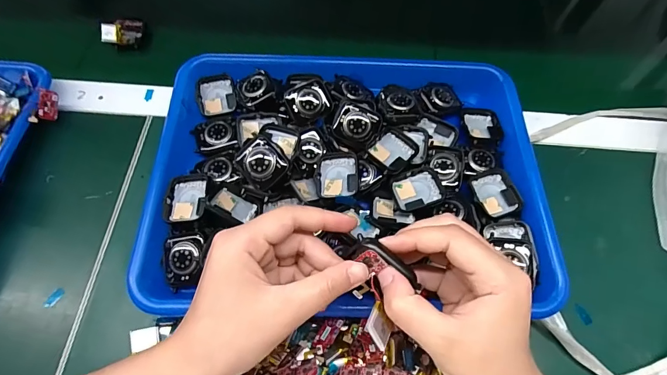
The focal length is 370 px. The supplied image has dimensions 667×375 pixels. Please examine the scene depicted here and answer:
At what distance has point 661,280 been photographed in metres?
0.311

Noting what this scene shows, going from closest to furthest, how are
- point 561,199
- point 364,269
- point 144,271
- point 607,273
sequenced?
point 364,269
point 144,271
point 607,273
point 561,199

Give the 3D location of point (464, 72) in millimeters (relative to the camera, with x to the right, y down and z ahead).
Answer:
(132, -116, 373)

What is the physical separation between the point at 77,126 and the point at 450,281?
1.242ft

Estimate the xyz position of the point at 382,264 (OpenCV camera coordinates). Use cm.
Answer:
(2.9, 4.5, 21.6)

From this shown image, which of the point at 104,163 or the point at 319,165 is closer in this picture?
the point at 319,165

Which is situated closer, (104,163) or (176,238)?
(176,238)

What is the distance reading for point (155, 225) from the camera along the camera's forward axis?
0.964 ft

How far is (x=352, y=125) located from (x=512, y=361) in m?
0.210

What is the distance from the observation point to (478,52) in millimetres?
1847

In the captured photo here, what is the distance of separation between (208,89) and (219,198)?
128 millimetres

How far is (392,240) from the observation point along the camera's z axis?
217 millimetres

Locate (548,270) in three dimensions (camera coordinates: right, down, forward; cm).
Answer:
(16.4, 6.4, 28.2)

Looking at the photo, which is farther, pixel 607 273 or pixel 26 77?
pixel 26 77

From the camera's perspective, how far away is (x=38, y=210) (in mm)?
345

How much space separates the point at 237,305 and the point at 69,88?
1.105 ft

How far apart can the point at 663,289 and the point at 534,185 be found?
13.5 cm

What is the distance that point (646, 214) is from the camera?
34.5 cm

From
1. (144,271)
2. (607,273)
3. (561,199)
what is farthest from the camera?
(561,199)

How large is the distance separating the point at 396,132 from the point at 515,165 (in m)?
0.110

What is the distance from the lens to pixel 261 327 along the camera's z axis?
0.643ft

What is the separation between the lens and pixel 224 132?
13.40 inches

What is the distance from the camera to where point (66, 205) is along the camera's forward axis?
0.351 m
